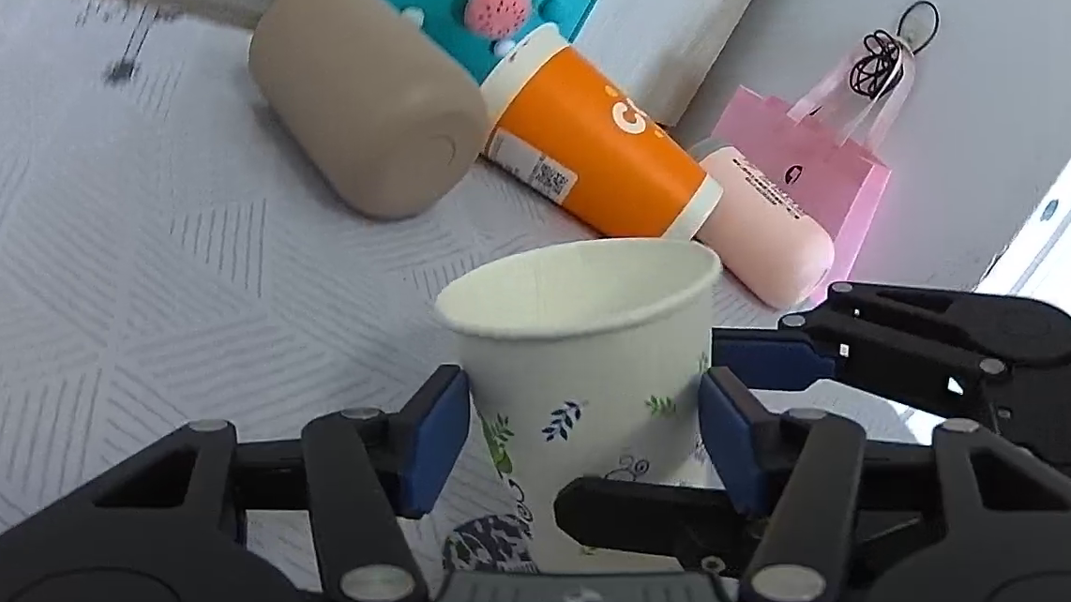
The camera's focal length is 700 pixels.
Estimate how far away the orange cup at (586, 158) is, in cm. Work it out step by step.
Actual span ≈ 6.8 cm
Edge pixels: (548, 198), (636, 107)
Span in the image = √((636 - 548)² + (198 - 107)²) = 127 px
Depth = focal length · actual span / span in the image = 700 · 6.8 / 127 = 37.5 cm
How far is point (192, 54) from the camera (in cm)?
31.8
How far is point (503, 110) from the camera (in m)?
0.357
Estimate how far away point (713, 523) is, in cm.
13.2
